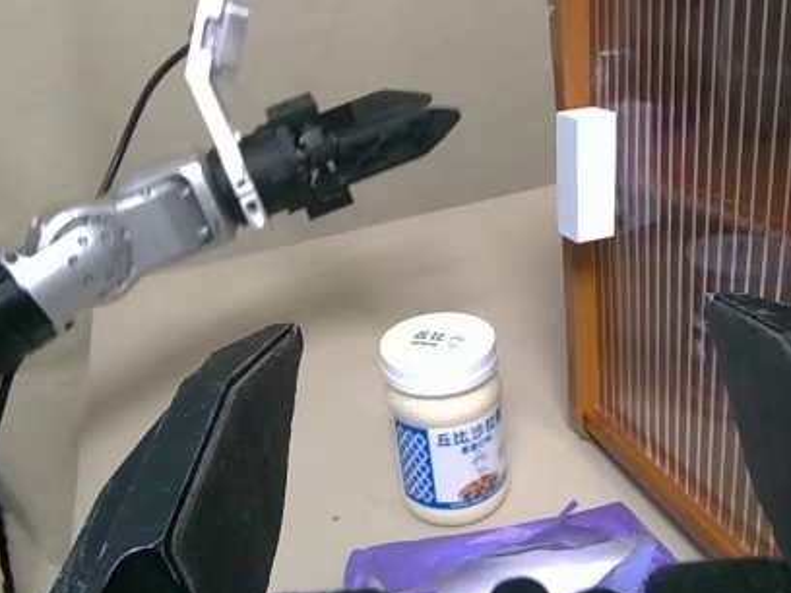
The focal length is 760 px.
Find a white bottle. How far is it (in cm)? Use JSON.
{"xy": [439, 355], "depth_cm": 33.1}
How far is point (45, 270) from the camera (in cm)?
36.4
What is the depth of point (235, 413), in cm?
8.4
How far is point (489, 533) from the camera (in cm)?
26.7
